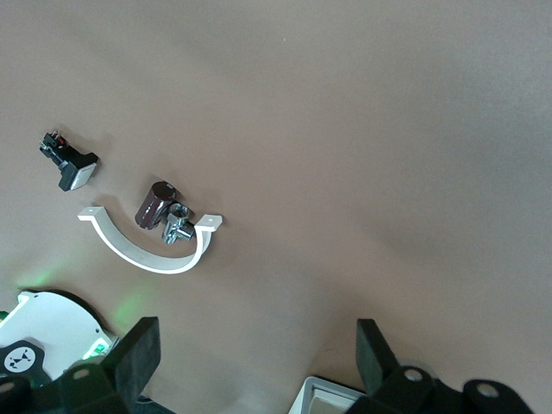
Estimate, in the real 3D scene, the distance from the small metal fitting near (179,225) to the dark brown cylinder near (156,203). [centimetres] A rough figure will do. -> Close to 4 cm.
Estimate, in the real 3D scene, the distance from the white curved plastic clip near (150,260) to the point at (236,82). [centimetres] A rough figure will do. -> Close to 28 cm.
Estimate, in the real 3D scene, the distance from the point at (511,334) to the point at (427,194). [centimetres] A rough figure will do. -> Close to 23 cm.
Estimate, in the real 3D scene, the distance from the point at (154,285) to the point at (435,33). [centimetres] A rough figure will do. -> Close to 48 cm.
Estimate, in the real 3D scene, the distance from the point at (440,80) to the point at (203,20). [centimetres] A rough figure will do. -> Close to 21 cm.
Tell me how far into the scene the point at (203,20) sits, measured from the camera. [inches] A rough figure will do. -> Approximately 11 in.
